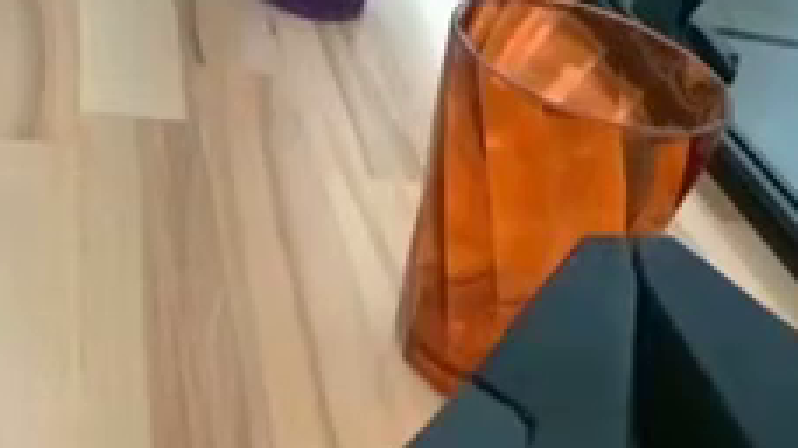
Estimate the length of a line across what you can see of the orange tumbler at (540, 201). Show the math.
Physical size ≈ 7.4 cm
Edge pixels: (426, 181), (667, 224)
Apparent size = √((667 - 426)² + (224 - 181)²) = 245 px
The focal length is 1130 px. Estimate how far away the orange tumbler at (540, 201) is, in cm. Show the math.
Depth = focal length · physical size / apparent size = 1130 · 7.4 / 245 = 34.1 cm
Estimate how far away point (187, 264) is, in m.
0.38
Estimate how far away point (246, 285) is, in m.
0.38
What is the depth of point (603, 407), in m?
0.07
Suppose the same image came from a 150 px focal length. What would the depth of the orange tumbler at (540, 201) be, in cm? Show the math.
Depth = focal length · physical size / apparent size = 150 · 7.4 / 245 = 4.5 cm
